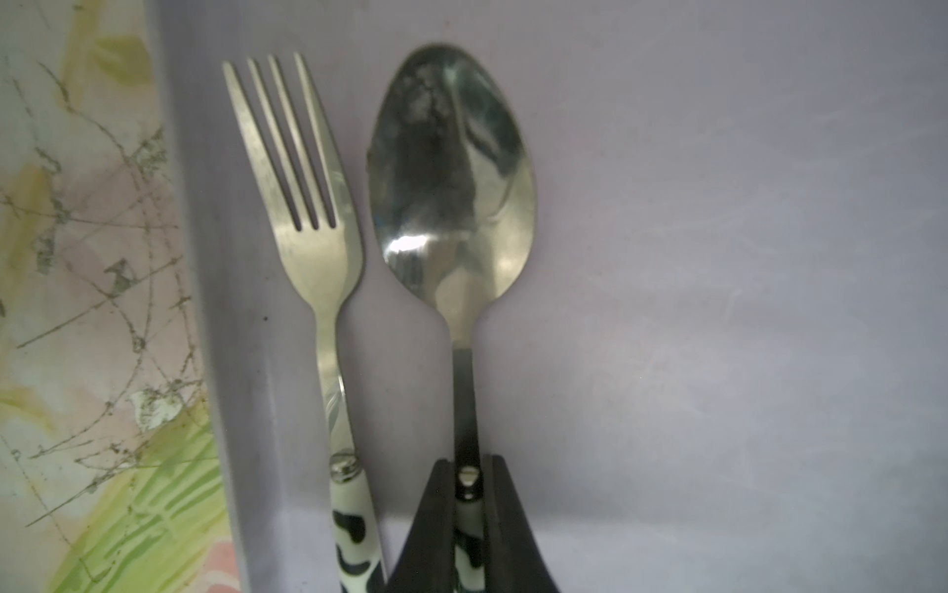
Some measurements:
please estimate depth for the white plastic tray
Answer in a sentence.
The white plastic tray sits 9.0 cm from the camera.
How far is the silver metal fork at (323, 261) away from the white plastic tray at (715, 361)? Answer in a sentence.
A string stretched from the silver metal fork at (323, 261) to the white plastic tray at (715, 361) would measure 11.0 cm.
